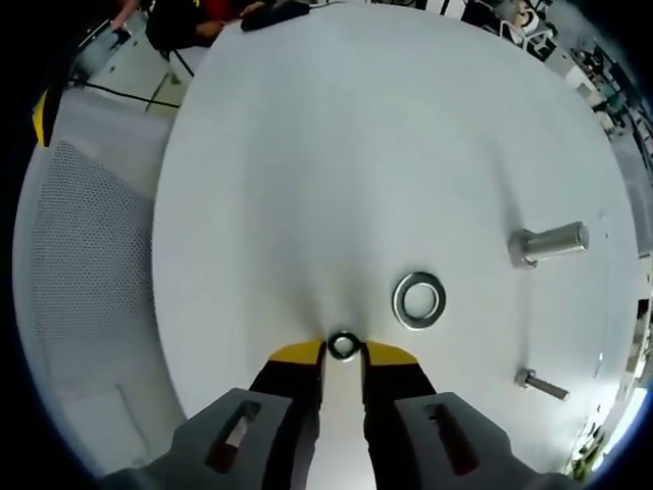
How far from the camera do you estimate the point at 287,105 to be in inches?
5.88

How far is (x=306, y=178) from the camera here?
13.9 cm

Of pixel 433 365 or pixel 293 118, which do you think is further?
pixel 293 118

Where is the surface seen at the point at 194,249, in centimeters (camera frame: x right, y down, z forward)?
(-10.3, 0.0, 13.5)

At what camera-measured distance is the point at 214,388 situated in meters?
0.121

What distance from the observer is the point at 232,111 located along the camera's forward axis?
0.151 metres

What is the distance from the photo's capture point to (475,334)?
0.401 feet

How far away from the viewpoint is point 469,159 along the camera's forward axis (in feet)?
0.457

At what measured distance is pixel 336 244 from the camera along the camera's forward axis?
13.3 centimetres

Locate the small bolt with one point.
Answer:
(541,384)

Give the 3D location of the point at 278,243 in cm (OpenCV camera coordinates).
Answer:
(-3.6, -0.4, 13.4)

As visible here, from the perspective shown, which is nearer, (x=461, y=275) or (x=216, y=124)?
(x=461, y=275)

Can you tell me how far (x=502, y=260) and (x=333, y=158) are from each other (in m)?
0.148

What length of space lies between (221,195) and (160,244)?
71 millimetres

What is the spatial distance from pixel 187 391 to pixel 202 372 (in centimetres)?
3.4

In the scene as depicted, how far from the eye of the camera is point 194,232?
137 mm

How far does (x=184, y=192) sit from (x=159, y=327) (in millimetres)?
115

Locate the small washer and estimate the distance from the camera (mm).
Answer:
(344, 346), 124 mm

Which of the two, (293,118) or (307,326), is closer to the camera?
(307,326)
